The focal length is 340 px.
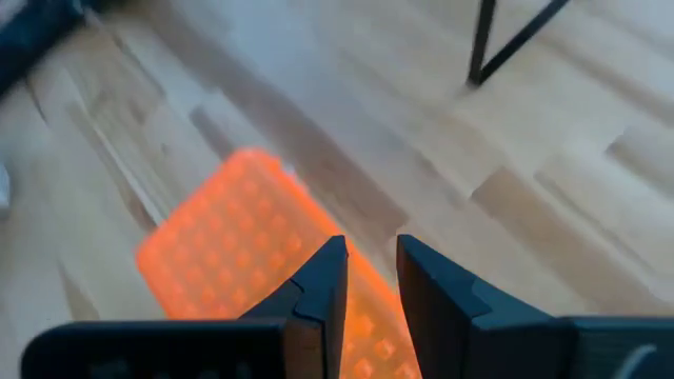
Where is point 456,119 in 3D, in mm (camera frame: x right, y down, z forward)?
(95, -60, 286)

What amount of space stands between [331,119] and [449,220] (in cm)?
13.5

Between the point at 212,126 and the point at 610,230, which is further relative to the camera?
the point at 212,126

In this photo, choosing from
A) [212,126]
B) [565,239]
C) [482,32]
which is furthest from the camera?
[212,126]

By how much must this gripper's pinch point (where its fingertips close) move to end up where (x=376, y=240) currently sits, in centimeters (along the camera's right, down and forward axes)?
(1.6, 2.2, 16.7)

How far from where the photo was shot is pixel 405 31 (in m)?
0.32

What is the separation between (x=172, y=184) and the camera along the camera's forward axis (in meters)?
0.33

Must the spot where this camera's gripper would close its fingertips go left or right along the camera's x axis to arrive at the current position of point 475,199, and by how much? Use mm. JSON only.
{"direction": "right", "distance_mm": 93}

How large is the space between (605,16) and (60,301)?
1.809ft

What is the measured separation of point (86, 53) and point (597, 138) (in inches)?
21.45

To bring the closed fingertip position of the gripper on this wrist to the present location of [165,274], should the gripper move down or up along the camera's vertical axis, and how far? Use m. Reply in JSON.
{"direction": "down", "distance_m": 0.042}

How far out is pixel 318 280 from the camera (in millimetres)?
73

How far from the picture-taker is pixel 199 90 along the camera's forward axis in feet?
1.17

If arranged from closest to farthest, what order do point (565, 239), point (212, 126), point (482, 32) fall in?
point (482, 32) < point (565, 239) < point (212, 126)

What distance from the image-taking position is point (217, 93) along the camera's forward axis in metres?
0.35

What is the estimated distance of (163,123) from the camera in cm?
35.6

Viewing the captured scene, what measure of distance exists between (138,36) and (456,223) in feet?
1.35

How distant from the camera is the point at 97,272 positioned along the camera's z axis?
32.4 centimetres

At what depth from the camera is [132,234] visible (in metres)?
0.33

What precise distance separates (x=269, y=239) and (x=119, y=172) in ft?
0.73

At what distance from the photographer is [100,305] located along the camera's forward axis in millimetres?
315

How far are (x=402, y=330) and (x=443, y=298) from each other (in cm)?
18.8

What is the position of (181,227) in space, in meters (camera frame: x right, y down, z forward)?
(-0.119, 0.027, 0.251)

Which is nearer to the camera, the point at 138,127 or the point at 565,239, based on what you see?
the point at 565,239

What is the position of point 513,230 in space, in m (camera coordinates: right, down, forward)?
(0.128, 0.030, 0.256)

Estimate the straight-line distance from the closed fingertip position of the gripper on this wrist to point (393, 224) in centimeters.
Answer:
17.0
